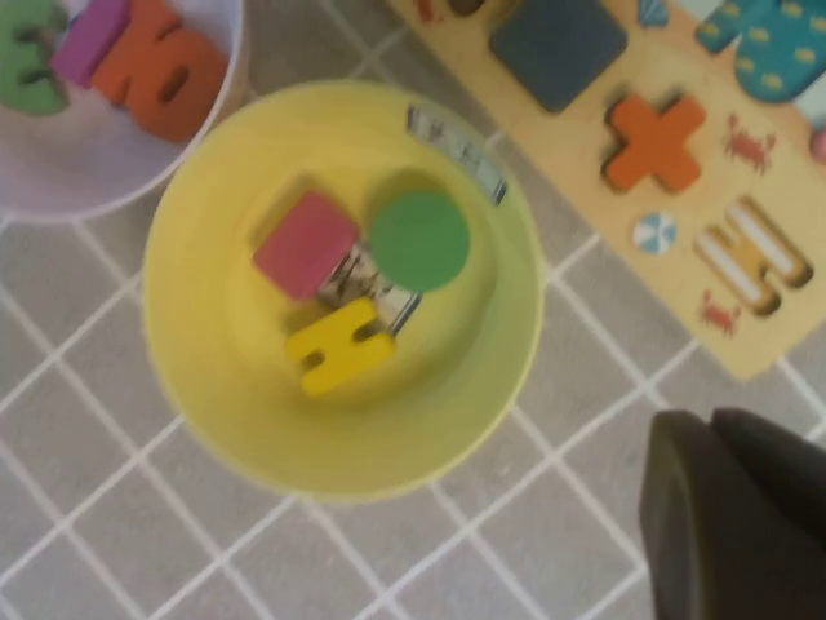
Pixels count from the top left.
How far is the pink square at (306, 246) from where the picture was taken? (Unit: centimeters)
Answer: 26.5 centimeters.
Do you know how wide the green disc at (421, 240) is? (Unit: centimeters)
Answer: 3.2 centimeters
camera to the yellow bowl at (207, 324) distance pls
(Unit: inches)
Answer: 10.4 inches or so.
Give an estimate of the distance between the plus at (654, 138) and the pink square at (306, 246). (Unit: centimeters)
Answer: ~11.9 centimeters
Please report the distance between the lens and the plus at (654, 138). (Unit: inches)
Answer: Roughly 9.9 inches from the viewpoint.
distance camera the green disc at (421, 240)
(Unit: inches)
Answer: The green disc at (421, 240) sits about 10.3 inches away.
